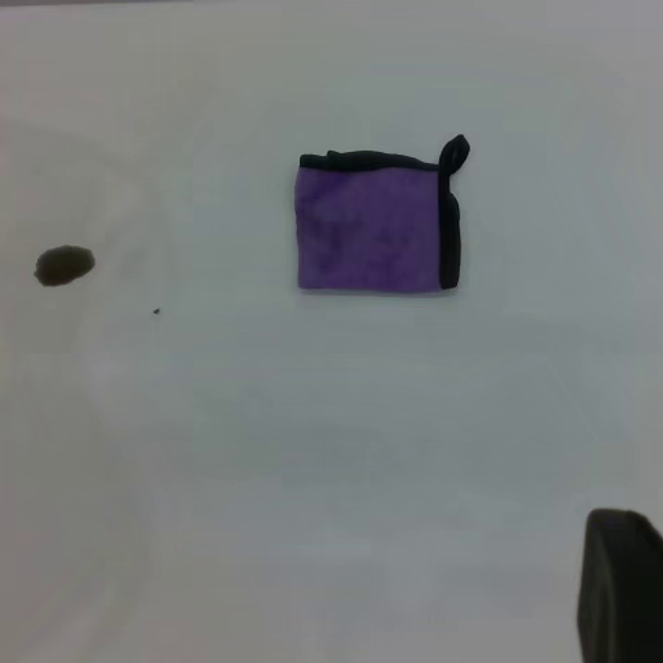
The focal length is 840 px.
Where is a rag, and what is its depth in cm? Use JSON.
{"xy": [370, 228], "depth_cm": 60.2}
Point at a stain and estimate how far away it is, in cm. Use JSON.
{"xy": [64, 265], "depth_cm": 60.5}
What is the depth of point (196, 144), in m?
0.657
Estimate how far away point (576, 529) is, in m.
0.485
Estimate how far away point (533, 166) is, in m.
0.627
